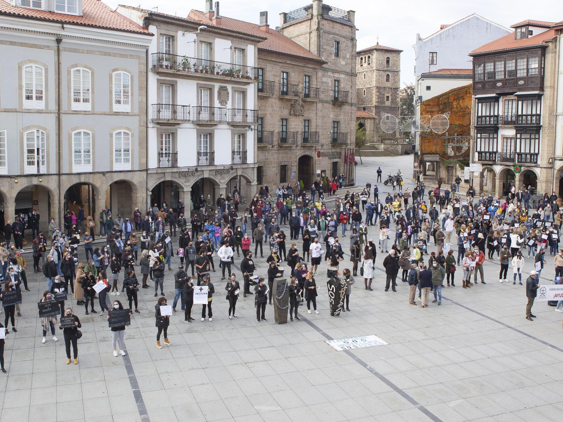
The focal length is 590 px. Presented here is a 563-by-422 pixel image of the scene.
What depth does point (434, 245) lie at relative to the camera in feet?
96.2

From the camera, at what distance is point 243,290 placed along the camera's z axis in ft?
70.5

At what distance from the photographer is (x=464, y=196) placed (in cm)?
4769

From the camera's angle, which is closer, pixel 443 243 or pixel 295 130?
pixel 443 243

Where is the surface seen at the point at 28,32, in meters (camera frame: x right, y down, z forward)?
(-11.77, -8.31, 27.85)

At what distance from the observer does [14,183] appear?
91.8 ft

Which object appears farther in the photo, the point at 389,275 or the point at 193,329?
the point at 389,275

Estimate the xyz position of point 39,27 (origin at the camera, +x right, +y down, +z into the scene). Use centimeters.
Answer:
(-1135, -862, 2806)

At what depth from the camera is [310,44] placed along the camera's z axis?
162 ft

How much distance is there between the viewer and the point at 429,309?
19.2 meters

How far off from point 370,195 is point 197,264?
28.1 m

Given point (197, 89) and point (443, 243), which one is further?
point (197, 89)

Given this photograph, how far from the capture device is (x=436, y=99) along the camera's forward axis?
5676 centimetres

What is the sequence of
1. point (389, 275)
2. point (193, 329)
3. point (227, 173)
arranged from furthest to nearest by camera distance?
point (227, 173), point (389, 275), point (193, 329)

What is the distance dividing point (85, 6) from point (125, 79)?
16.8 feet

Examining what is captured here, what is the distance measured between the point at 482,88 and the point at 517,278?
29.0 m

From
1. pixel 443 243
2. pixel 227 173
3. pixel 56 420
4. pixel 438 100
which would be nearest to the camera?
pixel 56 420

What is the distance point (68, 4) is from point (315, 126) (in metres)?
23.2

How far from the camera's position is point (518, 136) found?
46.0 metres

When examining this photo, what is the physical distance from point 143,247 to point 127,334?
26.6ft

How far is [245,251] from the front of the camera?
24236mm

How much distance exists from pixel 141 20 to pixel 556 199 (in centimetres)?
2893

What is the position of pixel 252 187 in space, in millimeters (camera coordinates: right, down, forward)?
(-1949, -1602, 40068)
